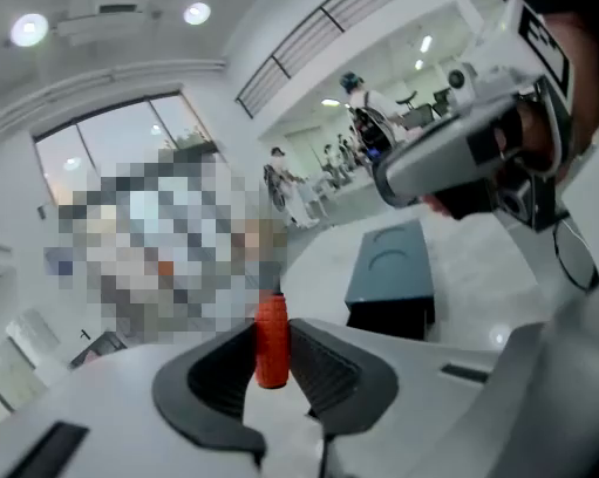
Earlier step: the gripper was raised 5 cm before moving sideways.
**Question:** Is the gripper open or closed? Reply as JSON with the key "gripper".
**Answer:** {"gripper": "closed"}

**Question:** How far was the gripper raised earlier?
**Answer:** 5 cm

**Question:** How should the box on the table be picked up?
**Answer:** Grip opposite sides and lift it level.

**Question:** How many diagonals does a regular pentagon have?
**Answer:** A regular pentagon has five diagonals.

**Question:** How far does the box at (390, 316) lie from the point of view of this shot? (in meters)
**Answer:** About 0.29 m

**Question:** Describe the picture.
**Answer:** A wrist camera view shows black gripper fingers around a red-orange ridged object above a white table, with a grey-blue box, other robotic equipment and people in a bright room.

